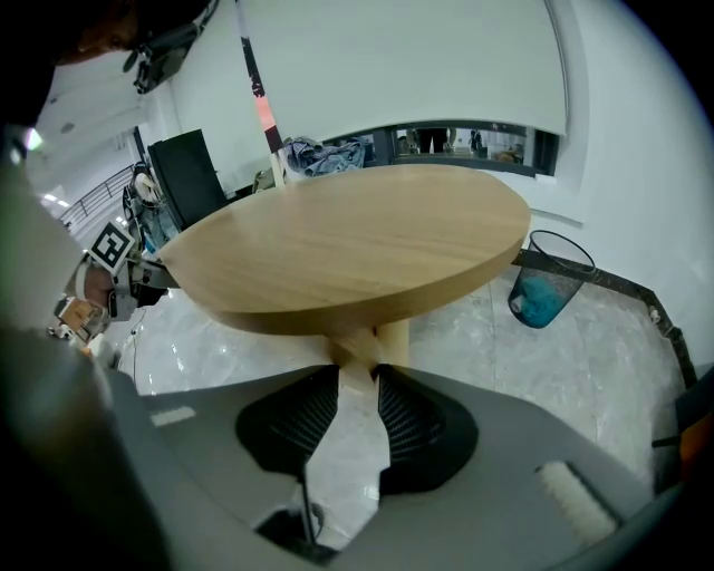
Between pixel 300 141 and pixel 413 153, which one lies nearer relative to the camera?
pixel 300 141

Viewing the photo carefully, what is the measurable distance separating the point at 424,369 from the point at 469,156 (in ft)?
3.50

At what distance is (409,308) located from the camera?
61 millimetres

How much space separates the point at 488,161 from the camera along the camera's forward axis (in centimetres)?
63.1

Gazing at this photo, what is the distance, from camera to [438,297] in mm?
62

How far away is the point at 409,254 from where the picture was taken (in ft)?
0.23

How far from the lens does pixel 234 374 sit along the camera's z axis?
477 mm

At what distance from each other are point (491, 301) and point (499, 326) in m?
0.11

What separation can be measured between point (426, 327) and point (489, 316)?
0.756 ft

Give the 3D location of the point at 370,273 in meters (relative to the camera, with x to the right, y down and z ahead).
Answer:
(0.005, -0.002, 0.064)

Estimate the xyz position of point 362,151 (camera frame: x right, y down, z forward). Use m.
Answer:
(0.024, -0.778, 0.863)

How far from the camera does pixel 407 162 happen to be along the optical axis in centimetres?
83.7

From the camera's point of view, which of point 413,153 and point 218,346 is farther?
point 413,153

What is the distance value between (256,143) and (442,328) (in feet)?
5.73

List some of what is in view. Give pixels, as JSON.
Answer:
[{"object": "blue mesh bin", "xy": [546, 293]}, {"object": "wooden legs", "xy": [374, 341]}]

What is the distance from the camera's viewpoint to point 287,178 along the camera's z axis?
89.6 cm

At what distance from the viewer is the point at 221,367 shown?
1.641 ft

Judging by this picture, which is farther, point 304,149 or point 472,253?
point 304,149
